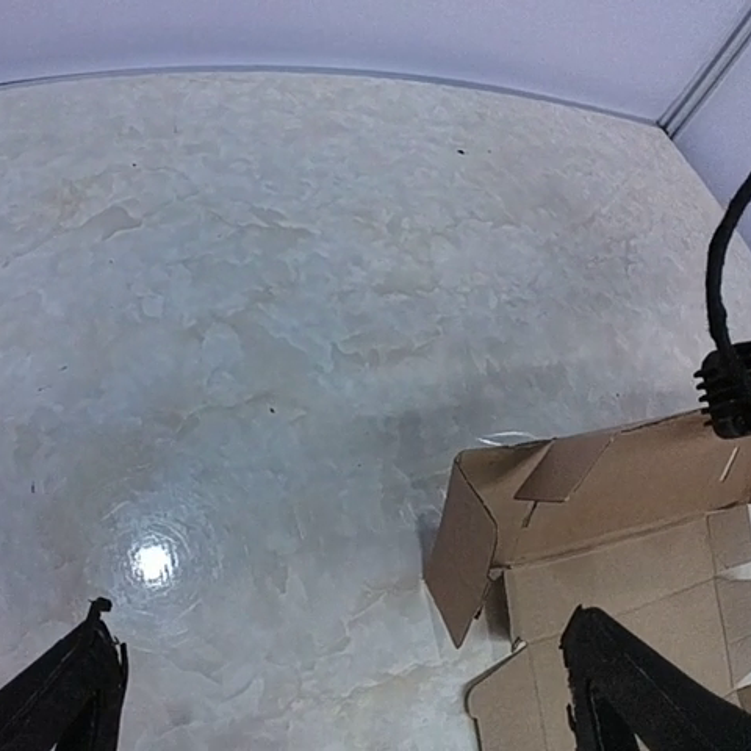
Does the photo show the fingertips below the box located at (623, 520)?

yes

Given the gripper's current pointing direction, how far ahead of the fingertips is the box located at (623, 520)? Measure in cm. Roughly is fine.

17 cm

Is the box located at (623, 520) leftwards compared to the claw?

no

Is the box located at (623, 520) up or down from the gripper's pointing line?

down

